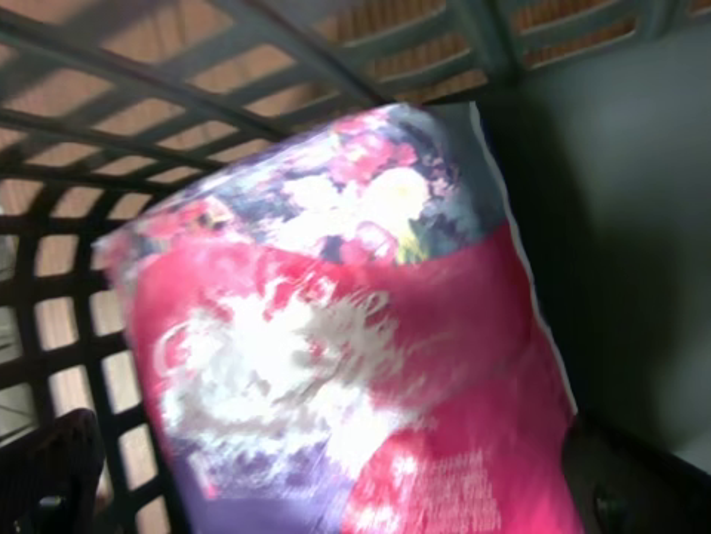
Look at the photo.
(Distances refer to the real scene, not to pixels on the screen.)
Checking: how far is point 382,433 from point 276,301? Reply in plain English. Answer: Going straight from point 382,433 to point 276,301 covers 44 mm.
How far is point 276,301 from where the picture was taken? Reply in plain English. Answer: Seen from the camera, point 276,301 lies at a depth of 129 mm.
Relative to the camera, is point 382,433 farther off than point 55,202? (yes/no) Answer: No.
